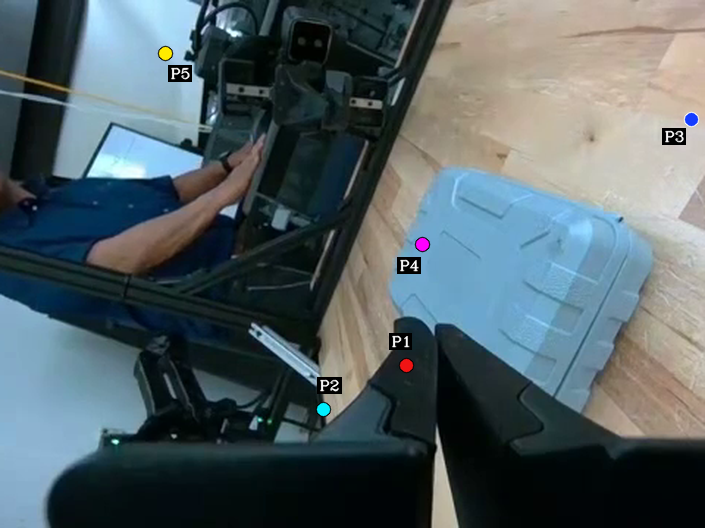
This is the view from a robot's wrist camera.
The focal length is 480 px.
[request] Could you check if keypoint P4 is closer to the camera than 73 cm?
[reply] yes
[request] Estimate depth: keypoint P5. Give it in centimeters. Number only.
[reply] 250.3
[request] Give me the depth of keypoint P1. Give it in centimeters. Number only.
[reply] 8.0
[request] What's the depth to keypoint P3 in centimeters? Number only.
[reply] 21.5
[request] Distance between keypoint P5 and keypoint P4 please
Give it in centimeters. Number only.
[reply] 259.4
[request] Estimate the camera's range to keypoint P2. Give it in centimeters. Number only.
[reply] 64.4
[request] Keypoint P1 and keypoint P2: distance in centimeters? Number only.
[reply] 59.3
